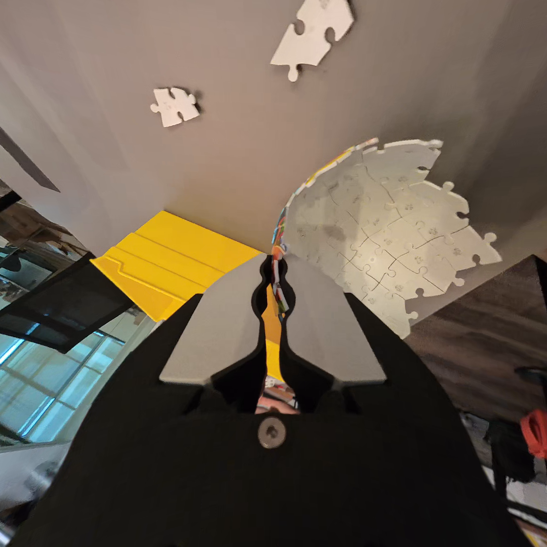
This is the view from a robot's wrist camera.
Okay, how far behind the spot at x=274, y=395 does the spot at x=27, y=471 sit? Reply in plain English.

The spot at x=27, y=471 is 1645 millimetres farther back.

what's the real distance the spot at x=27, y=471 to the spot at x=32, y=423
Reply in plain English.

That's roughly 1268 millimetres.

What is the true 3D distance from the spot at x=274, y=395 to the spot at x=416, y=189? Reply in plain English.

About 1654 millimetres.

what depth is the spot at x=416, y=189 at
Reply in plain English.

It's roughly 140 millimetres from the lens.

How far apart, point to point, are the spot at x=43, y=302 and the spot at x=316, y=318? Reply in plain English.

Looks like 1185 millimetres.

